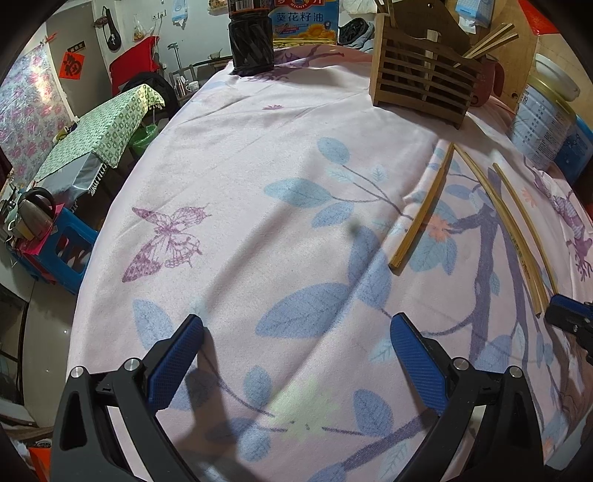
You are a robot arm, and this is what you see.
Q: Estimate the camera's range to pixel column 271, row 292. Measure in inches.
A: Approximately 4.8 inches.
Q: Give a pixel on the pink floral tablecloth, and its distance along the optical axis in inches.
A: column 259, row 178, 6.6 inches
